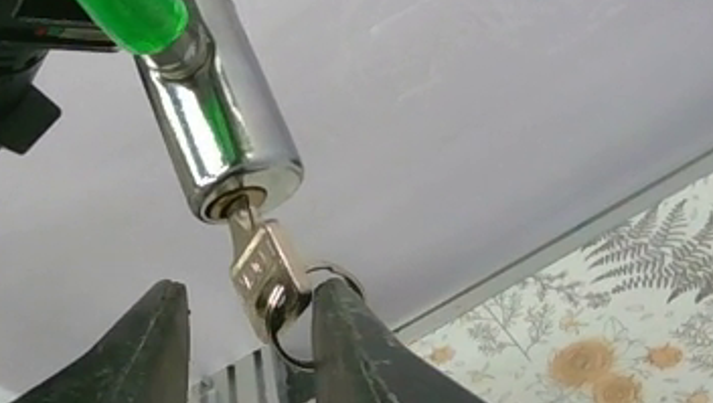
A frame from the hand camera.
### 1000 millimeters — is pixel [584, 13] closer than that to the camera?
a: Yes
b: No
a

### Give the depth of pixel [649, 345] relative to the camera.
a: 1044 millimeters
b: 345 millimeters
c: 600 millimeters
c

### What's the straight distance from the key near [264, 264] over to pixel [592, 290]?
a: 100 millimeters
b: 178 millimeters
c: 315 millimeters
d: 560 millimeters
d

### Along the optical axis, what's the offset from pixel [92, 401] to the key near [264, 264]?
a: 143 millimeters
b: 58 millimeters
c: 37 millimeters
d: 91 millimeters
b

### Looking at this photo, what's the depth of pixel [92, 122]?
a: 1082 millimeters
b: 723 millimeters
b

